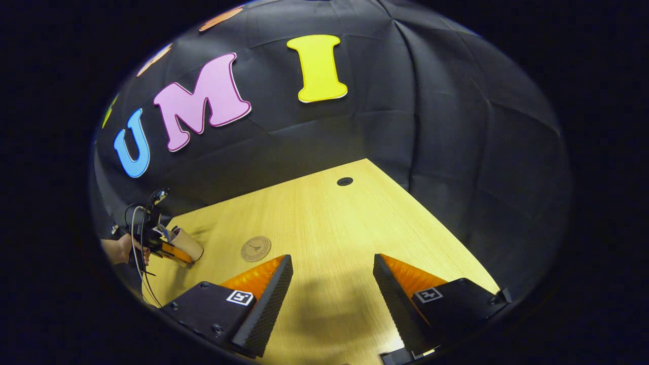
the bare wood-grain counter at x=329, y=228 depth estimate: 36 centimeters
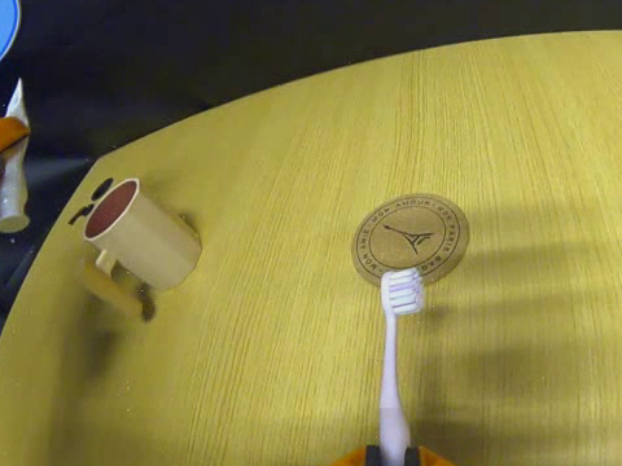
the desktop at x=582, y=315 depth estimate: 21 centimeters
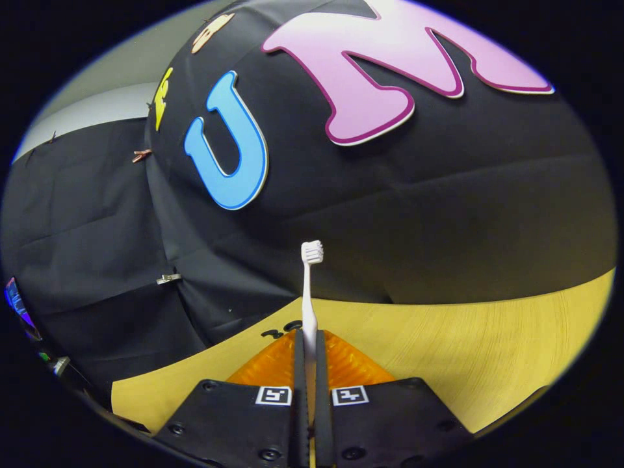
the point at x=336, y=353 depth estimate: 10 centimeters
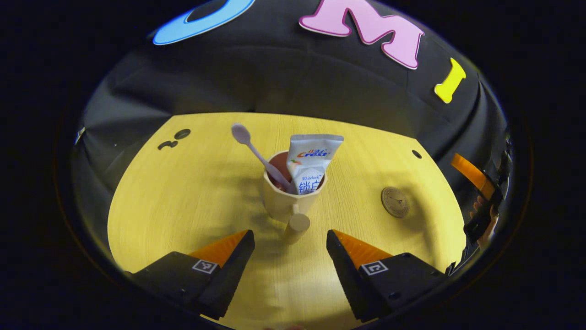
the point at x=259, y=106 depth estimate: 39 centimeters
